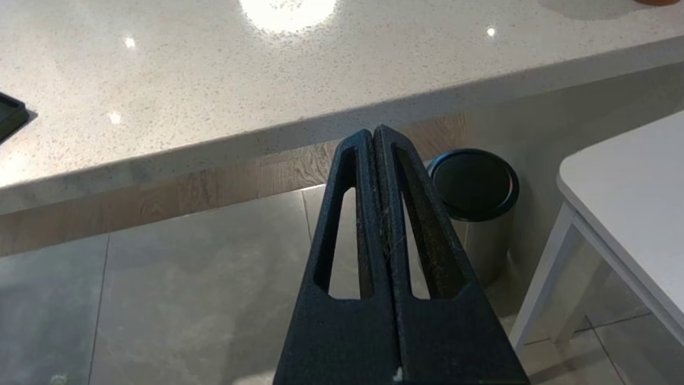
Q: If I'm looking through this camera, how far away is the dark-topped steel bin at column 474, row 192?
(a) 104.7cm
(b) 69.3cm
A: a
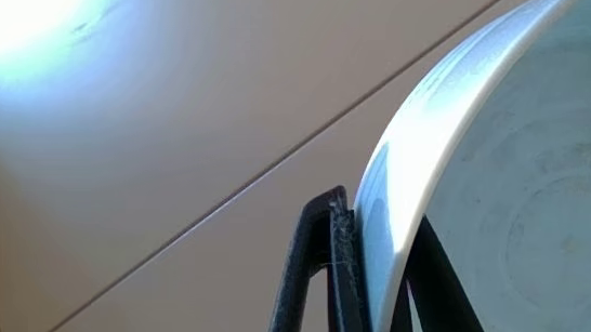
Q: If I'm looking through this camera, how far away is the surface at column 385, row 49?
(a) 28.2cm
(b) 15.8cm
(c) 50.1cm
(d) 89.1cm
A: c
